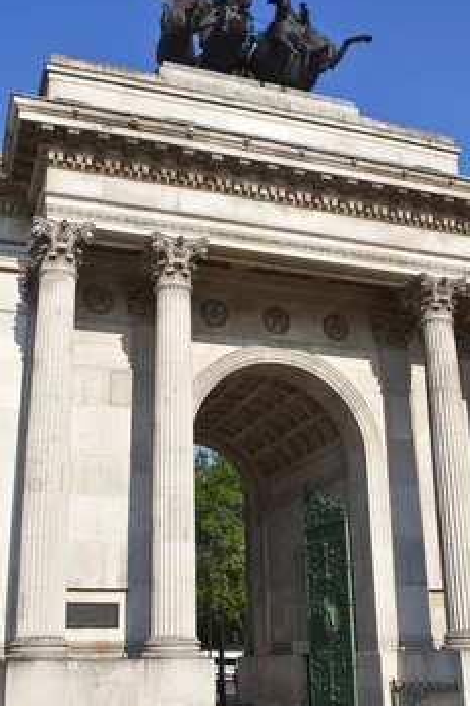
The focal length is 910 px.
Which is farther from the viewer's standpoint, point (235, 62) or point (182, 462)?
point (235, 62)

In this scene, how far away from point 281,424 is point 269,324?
16.5ft

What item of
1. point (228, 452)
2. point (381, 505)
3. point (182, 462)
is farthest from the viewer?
point (228, 452)

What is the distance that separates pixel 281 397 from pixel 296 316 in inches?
127

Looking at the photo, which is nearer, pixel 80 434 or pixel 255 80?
pixel 80 434

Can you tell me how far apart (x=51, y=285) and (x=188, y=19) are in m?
13.0

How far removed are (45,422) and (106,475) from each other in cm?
332

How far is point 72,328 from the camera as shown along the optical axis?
21721mm

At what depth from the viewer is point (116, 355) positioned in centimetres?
2469

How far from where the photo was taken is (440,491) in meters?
23.8

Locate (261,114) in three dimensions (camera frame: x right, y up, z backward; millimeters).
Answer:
(819, 7346, -28126)

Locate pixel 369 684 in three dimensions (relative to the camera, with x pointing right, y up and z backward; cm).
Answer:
(369, -912, -2470)

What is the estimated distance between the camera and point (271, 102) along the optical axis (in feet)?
95.9

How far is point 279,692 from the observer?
3021 cm

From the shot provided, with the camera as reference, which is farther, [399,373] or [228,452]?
[228,452]

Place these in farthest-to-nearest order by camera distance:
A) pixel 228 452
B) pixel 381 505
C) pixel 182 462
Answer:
1. pixel 228 452
2. pixel 381 505
3. pixel 182 462

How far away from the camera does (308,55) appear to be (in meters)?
31.0

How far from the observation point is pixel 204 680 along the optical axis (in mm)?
19065

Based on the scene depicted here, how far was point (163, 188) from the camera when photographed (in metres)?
23.4

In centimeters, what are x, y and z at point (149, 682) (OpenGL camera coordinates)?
(-177, -682, -1862)

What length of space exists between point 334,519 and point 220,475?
41.9m

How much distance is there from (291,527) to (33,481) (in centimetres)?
1301

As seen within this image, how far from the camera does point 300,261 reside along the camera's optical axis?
24.6m
